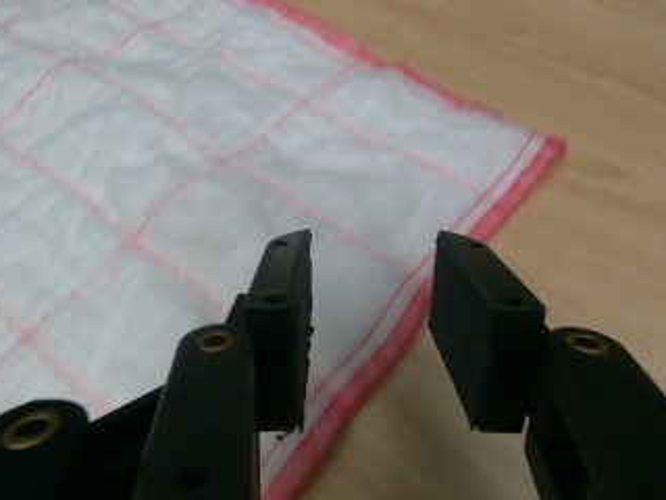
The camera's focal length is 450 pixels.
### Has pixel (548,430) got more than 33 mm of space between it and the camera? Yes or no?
yes

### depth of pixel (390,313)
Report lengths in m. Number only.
0.150

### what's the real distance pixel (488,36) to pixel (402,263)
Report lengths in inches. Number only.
5.4

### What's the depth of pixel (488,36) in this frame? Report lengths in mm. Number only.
224

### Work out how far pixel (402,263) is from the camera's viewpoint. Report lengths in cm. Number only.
16.0

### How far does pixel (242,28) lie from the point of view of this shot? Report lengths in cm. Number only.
22.8

